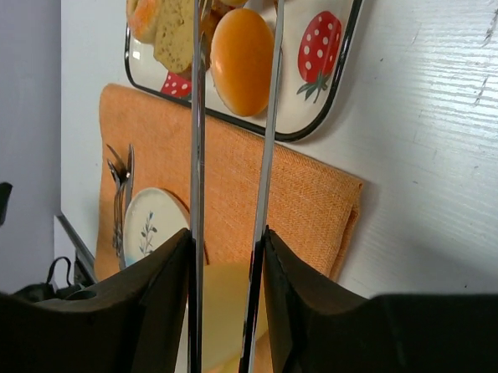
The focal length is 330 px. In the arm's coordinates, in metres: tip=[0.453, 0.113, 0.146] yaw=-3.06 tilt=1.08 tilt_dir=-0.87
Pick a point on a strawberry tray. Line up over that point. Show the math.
Strawberry tray: pixel (320, 20)
Going straight down, the gripper lands at: (355, 214)
Offset right in the image ≈ -0.036 m
Offset up in the image ≈ 0.142 m
Image right, in the arm's axes = (cos(yaw), sin(yaw)) = (cos(-3.06), sin(-3.06)) = (-0.997, -0.082)
Image up, in the arm's axes = (-sin(yaw), cos(yaw)) = (0.082, -0.997)
Move = offset right · image right + offset up · image up = -0.036 · (-0.997, -0.082) + 0.142 · (0.082, -0.997) = (0.048, -0.139) m
Goal = tip + move = (0.453, 0.113) + (0.048, -0.139) = (0.501, -0.026) m
Distance to move = √(0.048² + (-0.139)²) = 0.147 m
Lined up to begin with (within 0.02 m)? 0.147 ≥ 0.02, so no
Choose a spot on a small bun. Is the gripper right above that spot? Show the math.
Small bun: pixel (243, 41)
Going straight down, the gripper lands at: (355, 214)
Offset right in the image ≈ -0.082 m
Offset up in the image ≈ 0.129 m
Image right, in the arm's axes = (cos(yaw), sin(yaw)) = (cos(-3.06), sin(-3.06)) = (-0.997, -0.082)
Image up, in the arm's axes = (-sin(yaw), cos(yaw)) = (0.082, -0.997)
Move = offset right · image right + offset up · image up = -0.082 · (-0.997, -0.082) + 0.129 · (0.082, -0.997) = (0.092, -0.122) m
Goal = tip + move = (0.453, 0.113) + (0.092, -0.122) = (0.545, -0.009) m
Distance to move = √(0.092² + (-0.122)²) = 0.153 m
Lined up (within 0.02 m)? 0.153 ≥ 0.02, so no
